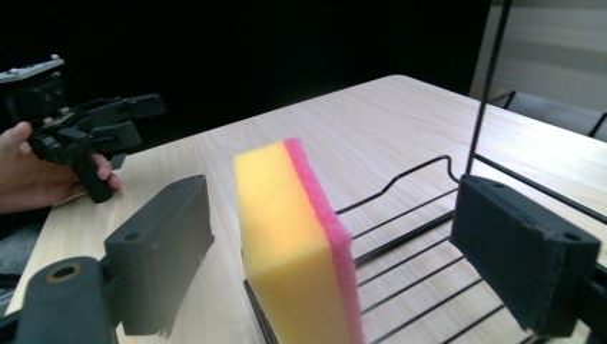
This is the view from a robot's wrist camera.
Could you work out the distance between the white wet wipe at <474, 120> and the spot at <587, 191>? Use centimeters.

The camera can't see the white wet wipe from here.

